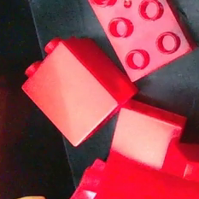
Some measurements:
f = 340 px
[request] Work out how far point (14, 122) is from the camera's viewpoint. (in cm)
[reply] About 16.5 centimetres from the camera.
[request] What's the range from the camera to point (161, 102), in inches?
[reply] The depth is 6.7 inches.
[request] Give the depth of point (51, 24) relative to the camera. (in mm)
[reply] I'd estimate 185 millimetres.
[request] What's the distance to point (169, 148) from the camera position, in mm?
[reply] Somewhere near 156 millimetres.
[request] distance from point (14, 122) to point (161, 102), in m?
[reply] About 0.073 metres apart.
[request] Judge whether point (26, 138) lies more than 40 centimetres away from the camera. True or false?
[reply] False.
